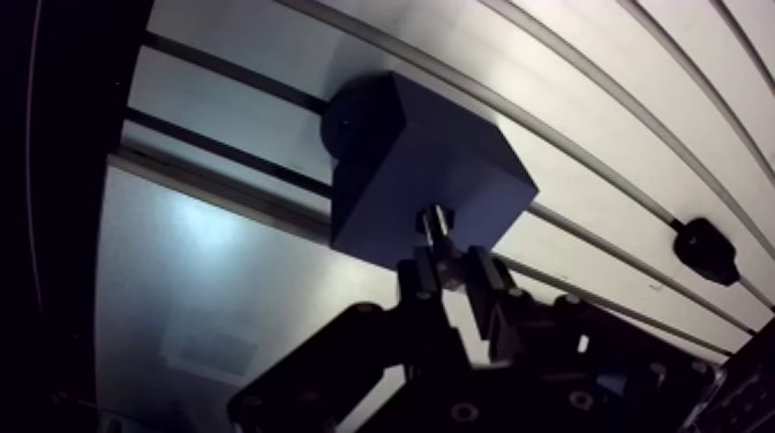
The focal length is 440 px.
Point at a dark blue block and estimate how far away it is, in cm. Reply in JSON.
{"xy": [423, 156], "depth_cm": 18.6}
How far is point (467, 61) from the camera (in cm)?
22.9
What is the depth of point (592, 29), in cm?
21.6
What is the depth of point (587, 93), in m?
0.242
